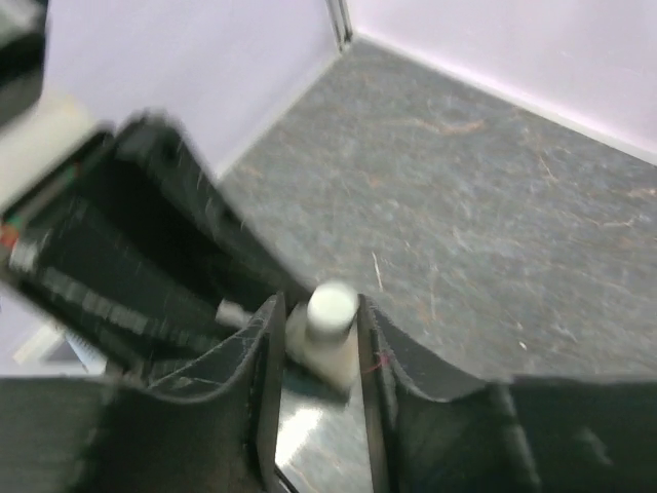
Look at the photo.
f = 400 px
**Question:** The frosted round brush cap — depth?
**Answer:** about 13.2 centimeters

